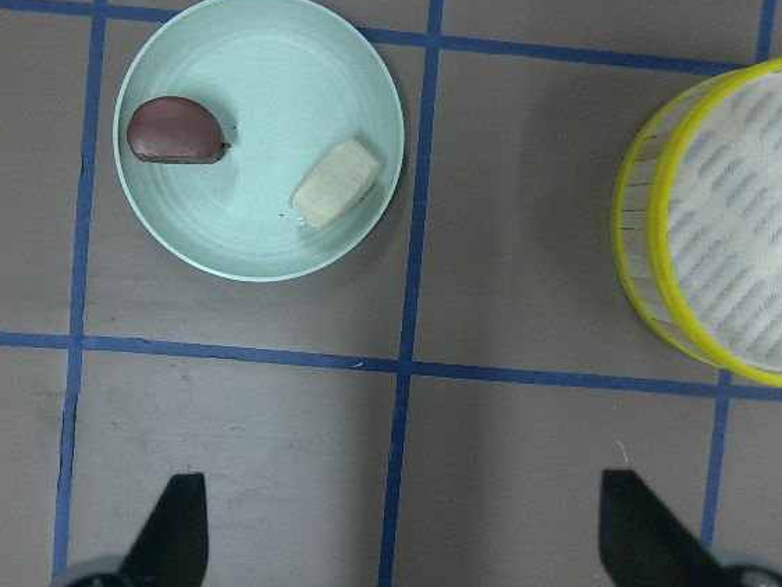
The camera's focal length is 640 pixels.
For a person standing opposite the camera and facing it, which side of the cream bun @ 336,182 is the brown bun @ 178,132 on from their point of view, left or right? right
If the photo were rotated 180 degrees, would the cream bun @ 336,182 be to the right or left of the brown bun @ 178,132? left
